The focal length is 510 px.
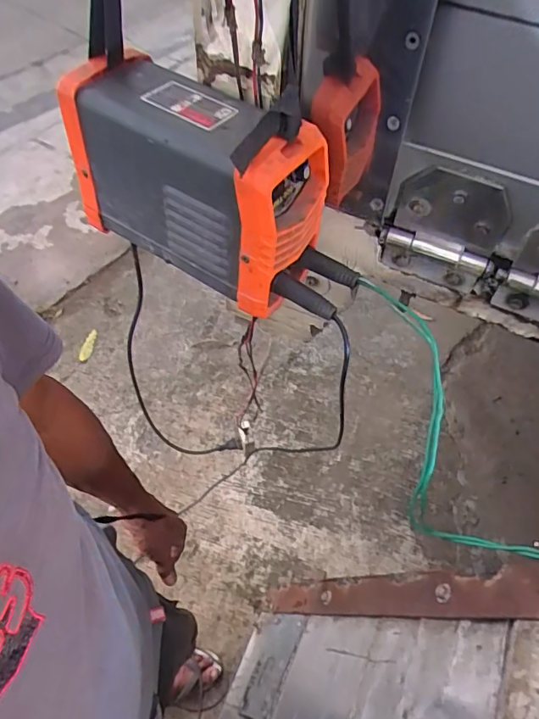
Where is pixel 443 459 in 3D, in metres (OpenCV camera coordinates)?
(0.547, 0.313, 1.591)

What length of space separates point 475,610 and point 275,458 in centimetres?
119.6

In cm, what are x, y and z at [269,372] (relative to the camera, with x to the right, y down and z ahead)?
(-0.2, 5.0, 192.6)

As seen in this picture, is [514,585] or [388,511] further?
[388,511]

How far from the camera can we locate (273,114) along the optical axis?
0.40 meters

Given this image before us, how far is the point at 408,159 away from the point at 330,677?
59.7 centimetres

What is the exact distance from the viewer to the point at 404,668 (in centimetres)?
51.6

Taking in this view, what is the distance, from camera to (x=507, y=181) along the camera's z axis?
441 mm

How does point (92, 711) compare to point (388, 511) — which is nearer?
point (92, 711)

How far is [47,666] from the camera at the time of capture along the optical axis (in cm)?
25.9

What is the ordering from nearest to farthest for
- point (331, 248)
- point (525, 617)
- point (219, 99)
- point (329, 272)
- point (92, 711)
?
point (92, 711)
point (525, 617)
point (219, 99)
point (329, 272)
point (331, 248)

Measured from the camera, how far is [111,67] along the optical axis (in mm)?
472

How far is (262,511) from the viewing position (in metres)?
1.55

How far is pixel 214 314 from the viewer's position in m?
2.20

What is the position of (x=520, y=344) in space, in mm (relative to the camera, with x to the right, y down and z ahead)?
(907, -54, 1828)

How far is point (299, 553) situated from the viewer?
1.44m

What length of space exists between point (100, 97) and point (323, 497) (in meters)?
1.30

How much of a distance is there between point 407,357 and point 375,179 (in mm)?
1334

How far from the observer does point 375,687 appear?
0.53 metres

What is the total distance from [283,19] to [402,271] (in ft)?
0.89

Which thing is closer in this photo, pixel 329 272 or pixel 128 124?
pixel 128 124

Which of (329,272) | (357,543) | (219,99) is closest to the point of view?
(219,99)

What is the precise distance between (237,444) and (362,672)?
0.59 meters
